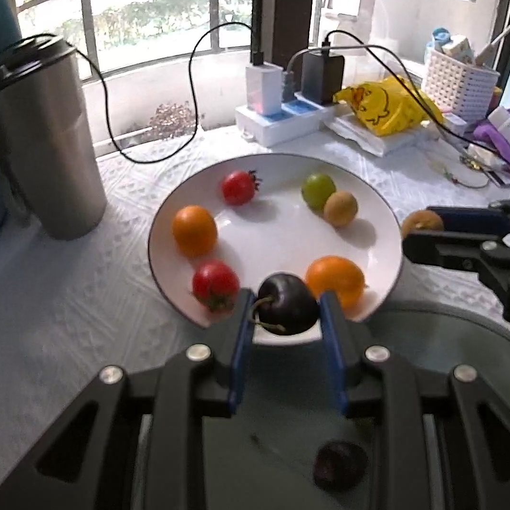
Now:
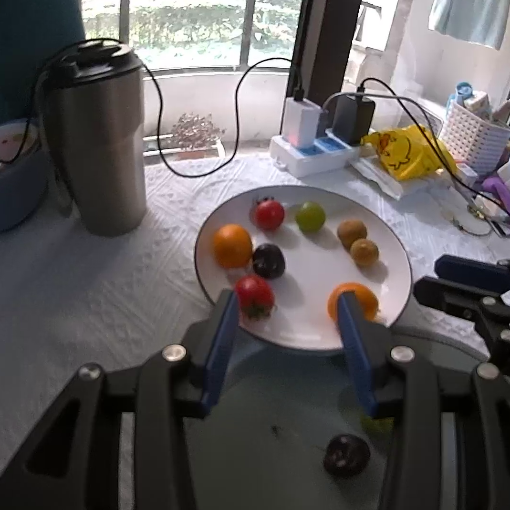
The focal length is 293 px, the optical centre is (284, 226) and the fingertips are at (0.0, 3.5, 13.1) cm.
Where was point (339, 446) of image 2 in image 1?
[329, 456]
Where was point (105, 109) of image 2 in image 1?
[39, 105]
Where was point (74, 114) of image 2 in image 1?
[10, 116]
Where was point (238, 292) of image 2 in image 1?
[196, 282]
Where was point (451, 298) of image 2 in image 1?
[446, 250]
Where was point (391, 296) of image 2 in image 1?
[381, 268]
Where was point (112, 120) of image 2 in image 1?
[48, 115]
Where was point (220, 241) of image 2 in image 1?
[178, 225]
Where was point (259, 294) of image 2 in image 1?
[218, 282]
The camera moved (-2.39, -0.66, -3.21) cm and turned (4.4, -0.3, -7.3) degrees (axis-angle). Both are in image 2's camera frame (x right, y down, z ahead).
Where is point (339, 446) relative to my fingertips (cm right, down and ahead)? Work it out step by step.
Match in image 1: (329, 456)
Lens distortion: large, but it has little effect on this depth
With the camera's turn undone = (329, 456) rotated by (-4.4, 0.3, 7.3) degrees = (301, 499)
Shift in y = 499 - 446 = 53 px
Pixels from centre = 499 - 226 = 273 px
Depth = (focal length × move down - pixels from centre × move ahead) / shift = (293 × (-0.66) - 273 × (-3.21)) / 53 = (-193.38 - (-876.33)) / 53 = 682.95 / 53 = 12.9 cm
Right of the camera ≈ 3.2 cm
Down from the camera ≈ 12.5 cm
Offset = (right, down, depth) - fingertips = (3.2, 12.5, 12.9) - (0.0, 3.5, 13.1) = (3.2, 9.0, -0.2) cm
Would closing now pinch that exact spot? no
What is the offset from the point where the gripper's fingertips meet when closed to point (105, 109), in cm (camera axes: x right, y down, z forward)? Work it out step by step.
Match in image 1: (39, 105)
Lens distortion: too large to triangulate
Depth by eye ≈ 17.0 cm
Right of the camera ≈ -12.9 cm
Down from the camera ≈ -8.4 cm
Offset = (right, down, depth) - fingertips = (-12.9, -8.4, 17.0) - (0.0, 3.5, 13.1) = (-12.9, -11.9, 3.9) cm
Would closing now pinch that exact spot? no
